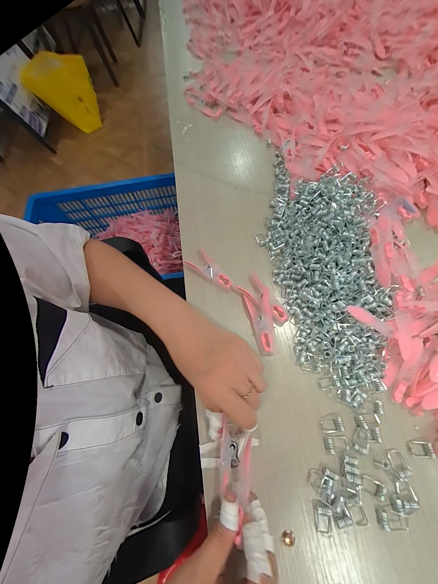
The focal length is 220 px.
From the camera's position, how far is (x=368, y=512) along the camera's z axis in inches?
8.42

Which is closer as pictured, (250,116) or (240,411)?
(240,411)

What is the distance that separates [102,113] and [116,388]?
2.04 meters

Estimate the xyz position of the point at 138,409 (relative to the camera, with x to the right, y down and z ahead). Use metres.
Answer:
(-0.097, 0.141, 0.269)

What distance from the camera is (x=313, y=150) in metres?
0.40

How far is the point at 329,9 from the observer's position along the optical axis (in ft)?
1.93

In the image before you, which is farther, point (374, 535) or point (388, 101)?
point (388, 101)

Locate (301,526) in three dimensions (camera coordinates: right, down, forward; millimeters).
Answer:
(78, 222, 212)

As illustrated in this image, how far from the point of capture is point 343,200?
32.0 cm

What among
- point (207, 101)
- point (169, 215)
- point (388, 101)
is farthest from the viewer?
point (169, 215)

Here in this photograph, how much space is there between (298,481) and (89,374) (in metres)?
0.24

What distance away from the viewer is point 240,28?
0.66 metres

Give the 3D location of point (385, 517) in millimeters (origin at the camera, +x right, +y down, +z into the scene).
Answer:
(155, 210, 208)

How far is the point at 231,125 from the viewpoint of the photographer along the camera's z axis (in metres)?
0.48

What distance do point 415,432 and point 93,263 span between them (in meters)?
0.42

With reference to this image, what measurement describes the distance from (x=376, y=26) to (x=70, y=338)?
0.95 meters

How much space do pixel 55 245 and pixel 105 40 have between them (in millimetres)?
1146

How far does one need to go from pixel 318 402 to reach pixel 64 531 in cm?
25.8

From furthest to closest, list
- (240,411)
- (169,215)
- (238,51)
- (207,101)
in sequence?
(169,215)
(238,51)
(207,101)
(240,411)

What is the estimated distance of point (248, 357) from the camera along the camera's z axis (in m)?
0.23

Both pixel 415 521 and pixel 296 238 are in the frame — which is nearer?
pixel 415 521

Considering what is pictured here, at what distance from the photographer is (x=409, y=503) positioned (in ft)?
0.69

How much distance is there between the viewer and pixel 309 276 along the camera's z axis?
297mm
